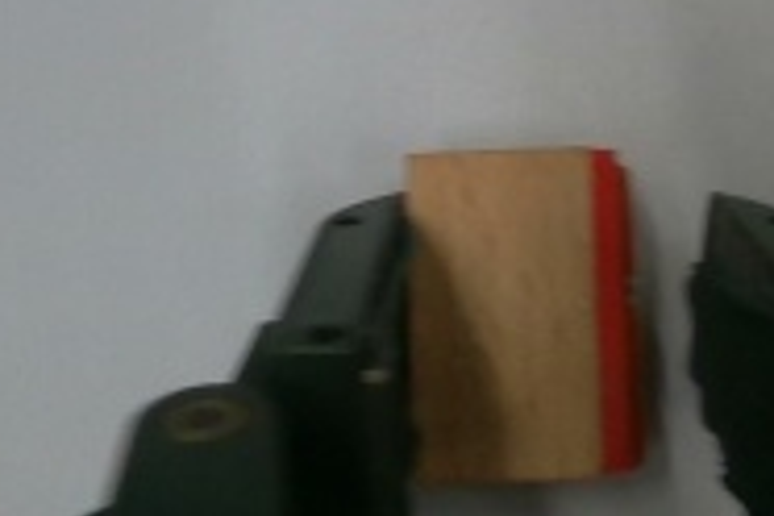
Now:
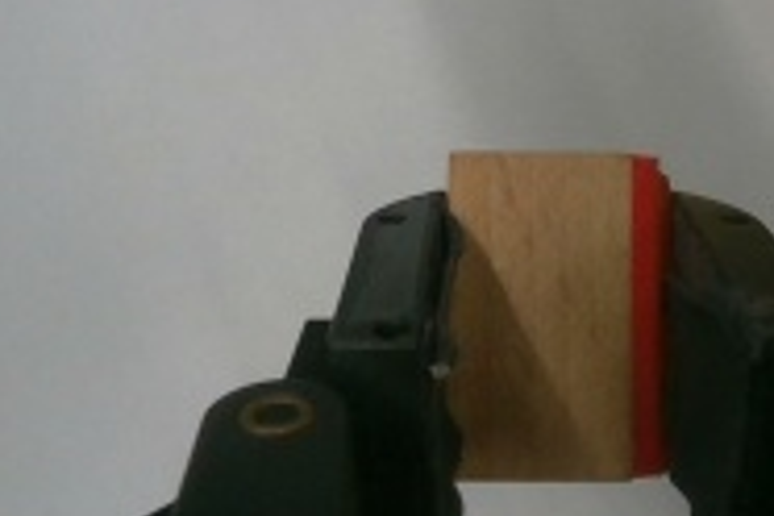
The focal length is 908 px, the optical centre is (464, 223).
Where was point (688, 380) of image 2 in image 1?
on the gripper
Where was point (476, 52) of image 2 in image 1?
out of view
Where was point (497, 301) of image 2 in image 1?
moved
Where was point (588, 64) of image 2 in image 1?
out of view
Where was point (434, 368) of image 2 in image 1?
on the gripper
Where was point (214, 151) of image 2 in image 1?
out of view
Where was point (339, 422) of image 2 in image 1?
on the gripper
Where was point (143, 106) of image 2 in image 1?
out of view
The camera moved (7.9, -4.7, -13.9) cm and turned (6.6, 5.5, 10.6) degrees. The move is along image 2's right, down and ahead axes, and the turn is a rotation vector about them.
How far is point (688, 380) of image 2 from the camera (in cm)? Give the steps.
In image 1: it moves with the camera, so can't triangulate
Depth ≈ 8.7 cm
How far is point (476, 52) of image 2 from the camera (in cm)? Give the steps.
In image 1: out of view, so can't triangulate
Depth ≈ 28.4 cm
